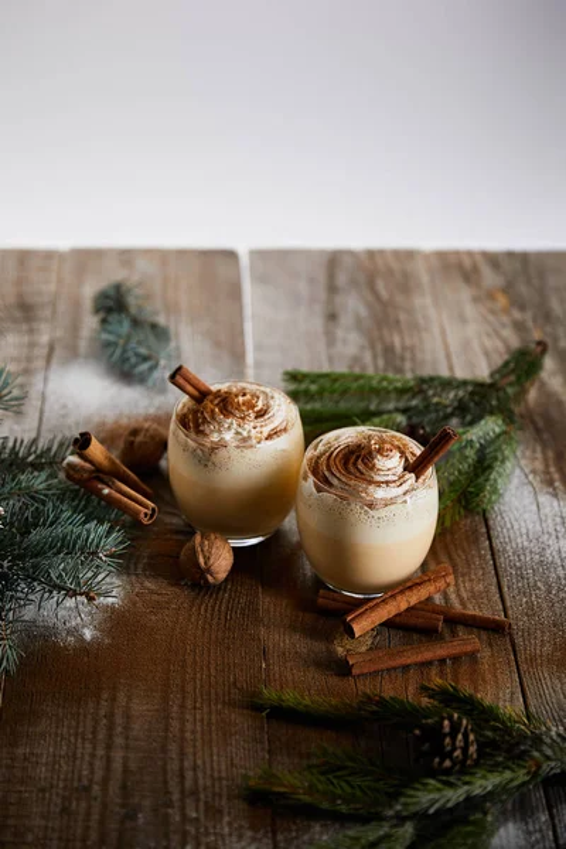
The distance between the lens and the pine cone seen at [447, 744] is 35.2 inches.
The distance between the camera and the whipped cream swirl seen at [364, 466] comes out to 39.0 inches.
The camera is separated from the creamy drink seen at [365, 510] by 38.7 inches.
Judging by eye, the bundle of cinnamon sticks seen at [411, 619] is 39.8 inches from the camera.
